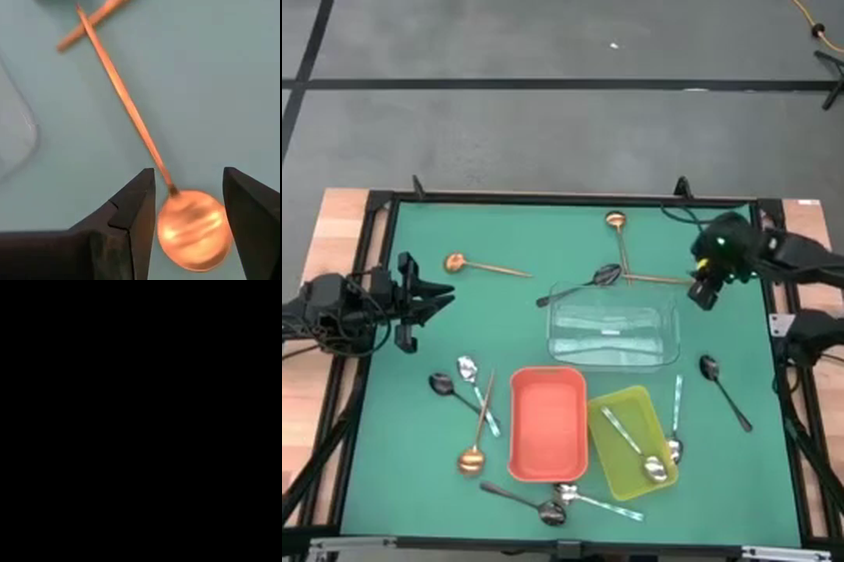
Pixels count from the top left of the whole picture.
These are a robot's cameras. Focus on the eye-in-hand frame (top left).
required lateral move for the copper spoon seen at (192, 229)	right
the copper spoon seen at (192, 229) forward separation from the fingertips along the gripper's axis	0.047 metres
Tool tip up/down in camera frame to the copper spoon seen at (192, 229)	down
